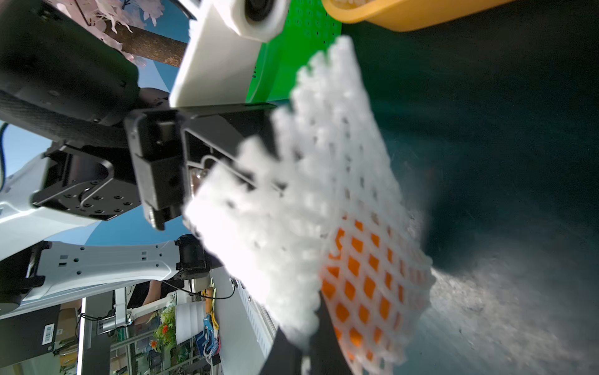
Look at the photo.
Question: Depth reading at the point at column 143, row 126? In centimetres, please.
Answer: approximately 10.7cm

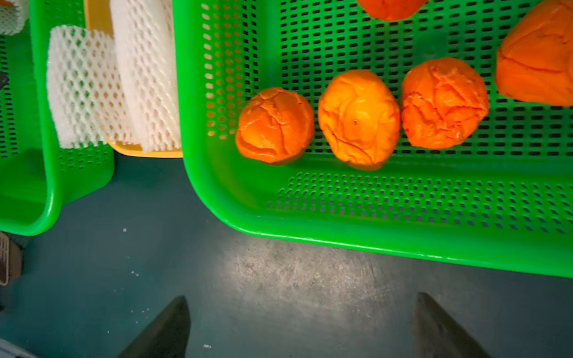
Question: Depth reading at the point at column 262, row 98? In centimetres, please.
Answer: approximately 23.2cm

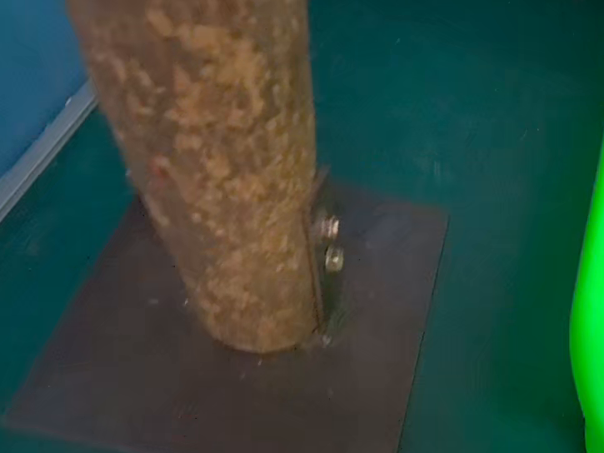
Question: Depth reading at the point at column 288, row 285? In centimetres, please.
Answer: approximately 20.4cm

